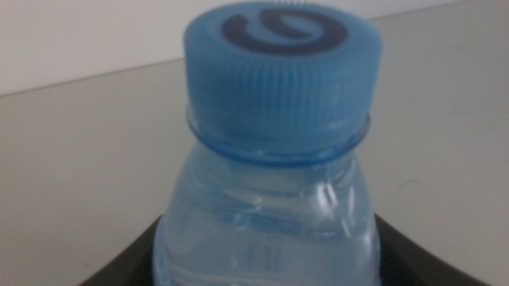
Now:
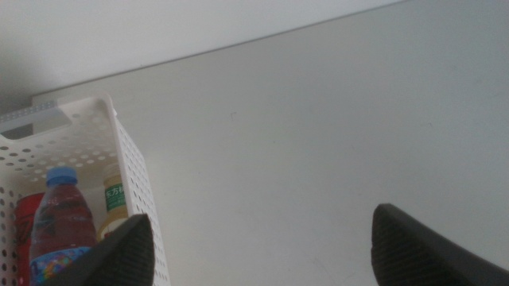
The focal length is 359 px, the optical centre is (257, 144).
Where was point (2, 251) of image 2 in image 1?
out of view
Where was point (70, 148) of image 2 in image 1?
out of view
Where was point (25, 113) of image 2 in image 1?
out of view
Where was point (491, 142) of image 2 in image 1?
[489, 181]
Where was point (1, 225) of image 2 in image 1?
out of view
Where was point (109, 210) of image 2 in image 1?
out of view
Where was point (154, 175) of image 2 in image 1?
out of view
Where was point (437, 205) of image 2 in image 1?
out of view
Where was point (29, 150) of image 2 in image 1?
out of view
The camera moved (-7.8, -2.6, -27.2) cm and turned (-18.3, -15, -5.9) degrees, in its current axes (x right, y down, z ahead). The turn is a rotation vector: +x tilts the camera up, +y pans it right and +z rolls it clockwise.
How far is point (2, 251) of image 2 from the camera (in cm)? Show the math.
Match in image 1: out of view, so can't triangulate
Depth by eye ≈ 38.6 cm
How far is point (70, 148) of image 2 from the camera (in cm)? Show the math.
Match in image 1: out of view, so can't triangulate
Depth by eye ≈ 43.3 cm
